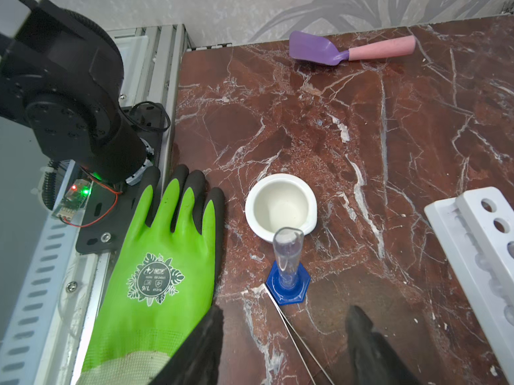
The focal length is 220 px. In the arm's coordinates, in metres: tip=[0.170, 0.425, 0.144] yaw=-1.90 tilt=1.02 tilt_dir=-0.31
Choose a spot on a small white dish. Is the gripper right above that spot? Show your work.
Small white dish: at (281, 207)
Spot straight below the gripper: (284, 326)
Gap right in the picture ≈ -0.001 m
Gap up in the picture ≈ 0.109 m
Picture right, in the arm's axes = (cos(yaw), sin(yaw)) = (cos(-1.90), sin(-1.90)) = (-0.323, -0.946)
Picture up, in the arm's axes = (-sin(yaw), cos(yaw)) = (0.946, -0.323)
Move = gap right × picture right + gap up × picture up = -0.001 × (-0.323, -0.946) + 0.109 × (0.946, -0.323) = (0.103, -0.034) m
Goal = tip + move = (0.170, 0.425) + (0.103, -0.034) = (0.273, 0.391) m
Distance to move = √(0.103² + (-0.034)²) = 0.108 m
Lined up (within 0.02 m)? 0.108 ≥ 0.02, so no
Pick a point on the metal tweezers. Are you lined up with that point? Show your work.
Metal tweezers: at (272, 298)
Spot straight below the gripper: (284, 326)
Gap right in the picture ≈ -0.010 m
Gap up in the picture ≈ 0.021 m
Picture right, in the arm's axes = (cos(yaw), sin(yaw)) = (cos(-1.90), sin(-1.90)) = (-0.323, -0.946)
Picture up, in the arm's axes = (-sin(yaw), cos(yaw)) = (0.946, -0.323)
Move = gap right × picture right + gap up × picture up = -0.010 × (-0.323, -0.946) + 0.021 × (0.946, -0.323) = (0.023, 0.003) m
Goal = tip + move = (0.170, 0.425) + (0.023, 0.003) = (0.193, 0.428) m
Distance to move = √(0.023² + 0.003²) = 0.023 m
Lined up (within 0.02 m)? 0.023 ≥ 0.02, so no
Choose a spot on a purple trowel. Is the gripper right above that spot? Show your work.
Purple trowel: at (333, 50)
Spot straight below the gripper: (284, 326)
Gap right in the picture ≈ 0.091 m
Gap up in the picture ≈ 0.379 m
Picture right, in the arm's axes = (cos(yaw), sin(yaw)) = (cos(-1.90), sin(-1.90)) = (-0.323, -0.946)
Picture up, in the arm's axes = (-sin(yaw), cos(yaw)) = (0.946, -0.323)
Move = gap right × picture right + gap up × picture up = 0.091 × (-0.323, -0.946) + 0.379 × (0.946, -0.323) = (0.329, -0.209) m
Goal = tip + move = (0.170, 0.425) + (0.329, -0.209) = (0.499, 0.216) m
Distance to move = √(0.329² + (-0.209)²) = 0.390 m
Lined up (within 0.02 m)? 0.390 ≥ 0.02, so no
